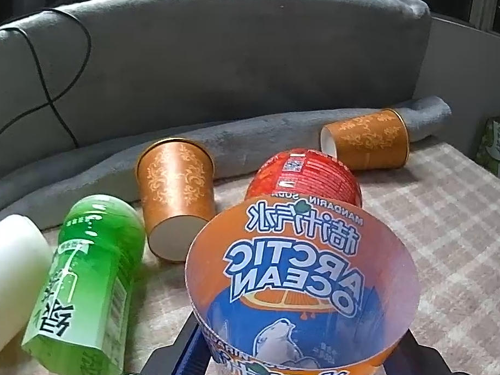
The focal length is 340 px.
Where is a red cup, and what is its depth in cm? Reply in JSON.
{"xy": [300, 171], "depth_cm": 20.7}
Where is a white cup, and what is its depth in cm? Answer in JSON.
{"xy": [16, 267], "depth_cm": 15.9}
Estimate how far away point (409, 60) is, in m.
0.432
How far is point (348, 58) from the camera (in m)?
0.382
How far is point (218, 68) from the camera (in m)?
0.313
